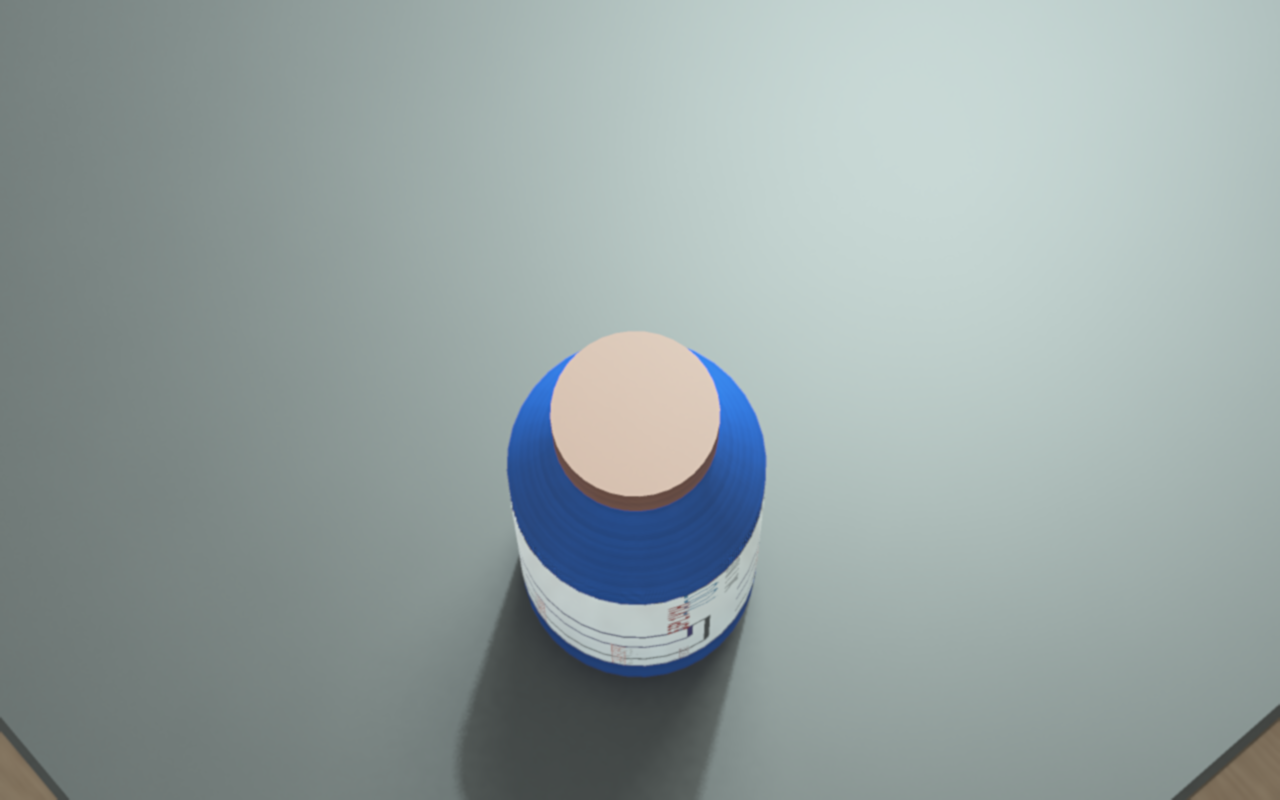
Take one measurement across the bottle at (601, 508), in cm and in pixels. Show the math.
True span ≈ 4.7 cm
Endpoints: (514, 521), (764, 486)
Apparent span = √((764 − 514)² + (521 − 486)²) = 252 px
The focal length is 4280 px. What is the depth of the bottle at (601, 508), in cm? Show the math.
Distance from the camera = focal length × true span / apparent span = 4280 × 4.7 / 252 = 79.8 cm
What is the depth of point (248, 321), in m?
0.905
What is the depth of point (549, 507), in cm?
78.4
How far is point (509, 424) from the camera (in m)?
0.899
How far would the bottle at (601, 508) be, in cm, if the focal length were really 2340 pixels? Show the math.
Distance from the camera = focal length × true span / apparent span = 2340 × 4.7 / 252 = 43.6 cm
